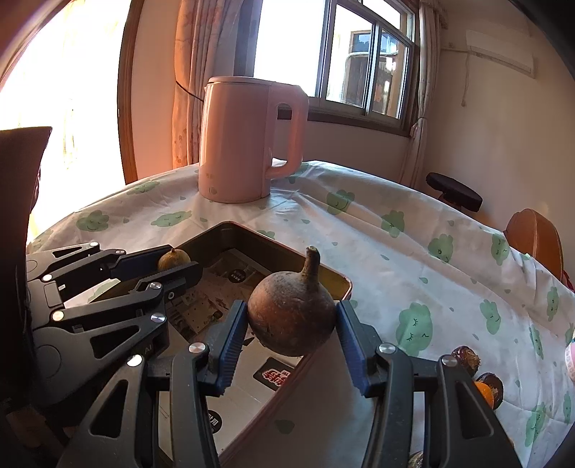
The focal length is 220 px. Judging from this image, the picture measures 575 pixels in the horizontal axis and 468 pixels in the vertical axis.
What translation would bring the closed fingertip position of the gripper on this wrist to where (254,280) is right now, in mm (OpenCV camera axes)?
(-38, -3, 95)

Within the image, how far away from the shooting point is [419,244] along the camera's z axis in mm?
294

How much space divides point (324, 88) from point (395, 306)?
1432mm

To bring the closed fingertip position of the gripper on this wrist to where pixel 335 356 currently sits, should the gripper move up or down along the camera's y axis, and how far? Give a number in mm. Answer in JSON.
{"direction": "down", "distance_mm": 54}

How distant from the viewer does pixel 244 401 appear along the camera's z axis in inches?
4.96

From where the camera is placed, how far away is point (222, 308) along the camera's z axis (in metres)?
0.19

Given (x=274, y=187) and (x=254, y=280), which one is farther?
(x=274, y=187)

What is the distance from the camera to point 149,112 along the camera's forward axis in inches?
26.24

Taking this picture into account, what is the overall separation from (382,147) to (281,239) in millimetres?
1819

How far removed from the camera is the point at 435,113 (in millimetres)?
1631

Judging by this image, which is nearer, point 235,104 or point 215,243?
point 215,243

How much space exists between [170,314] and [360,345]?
17.1cm

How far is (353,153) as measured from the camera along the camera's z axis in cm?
152.3

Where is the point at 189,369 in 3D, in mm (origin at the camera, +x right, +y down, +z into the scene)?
(-34, 42, 62)

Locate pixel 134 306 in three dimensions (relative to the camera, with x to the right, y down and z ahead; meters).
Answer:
(-0.078, 0.029, 0.087)

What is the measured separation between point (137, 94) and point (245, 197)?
82.6 cm

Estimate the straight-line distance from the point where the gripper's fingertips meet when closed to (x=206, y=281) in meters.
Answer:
0.12

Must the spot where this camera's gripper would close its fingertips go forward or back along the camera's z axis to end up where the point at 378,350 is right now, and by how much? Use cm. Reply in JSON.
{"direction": "back", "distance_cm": 5.7}

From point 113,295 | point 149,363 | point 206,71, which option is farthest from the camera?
point 206,71

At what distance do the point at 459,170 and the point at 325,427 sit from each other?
253.1 centimetres

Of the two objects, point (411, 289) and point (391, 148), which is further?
point (391, 148)

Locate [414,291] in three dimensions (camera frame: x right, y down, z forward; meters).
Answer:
(0.146, 0.050, 0.227)

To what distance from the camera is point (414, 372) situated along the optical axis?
0.06 m

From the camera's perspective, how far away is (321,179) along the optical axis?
382mm

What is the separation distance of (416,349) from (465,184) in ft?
7.92

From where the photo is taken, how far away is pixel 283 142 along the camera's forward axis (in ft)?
3.83

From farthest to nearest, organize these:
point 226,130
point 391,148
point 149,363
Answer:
point 391,148 > point 226,130 > point 149,363
